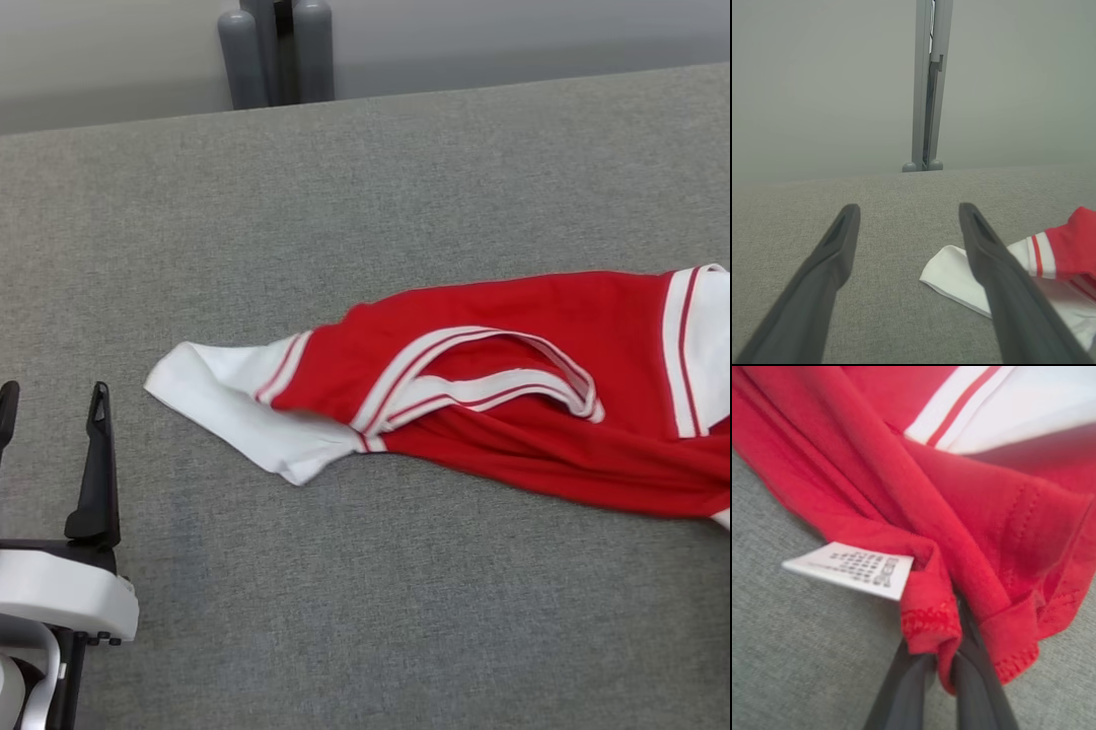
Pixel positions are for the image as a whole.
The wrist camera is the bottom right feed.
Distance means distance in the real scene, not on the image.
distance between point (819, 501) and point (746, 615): 50 millimeters
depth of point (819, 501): 121 millimeters
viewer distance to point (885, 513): 120 millimeters
